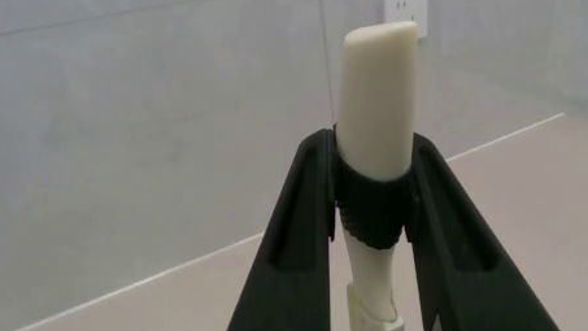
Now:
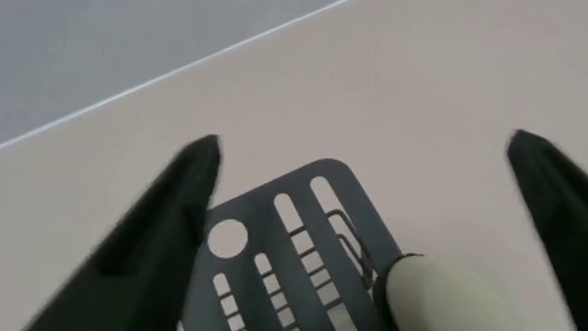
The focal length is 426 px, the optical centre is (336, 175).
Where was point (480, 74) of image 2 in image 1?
hidden
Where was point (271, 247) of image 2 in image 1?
out of view
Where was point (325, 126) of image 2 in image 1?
hidden
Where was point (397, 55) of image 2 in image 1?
hidden
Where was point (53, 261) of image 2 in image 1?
out of view
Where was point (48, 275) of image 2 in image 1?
out of view
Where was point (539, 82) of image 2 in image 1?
hidden
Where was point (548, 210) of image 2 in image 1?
on the gripper
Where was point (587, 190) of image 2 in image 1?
on the gripper
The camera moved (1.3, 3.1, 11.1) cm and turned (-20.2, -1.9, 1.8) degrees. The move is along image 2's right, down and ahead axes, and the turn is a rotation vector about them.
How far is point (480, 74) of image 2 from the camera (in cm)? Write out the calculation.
Match in image 1: hidden, so can't triangulate
Depth ≈ 53.2 cm
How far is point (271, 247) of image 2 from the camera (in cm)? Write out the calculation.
Match in image 1: out of view, so can't triangulate
Depth ≈ 18.0 cm
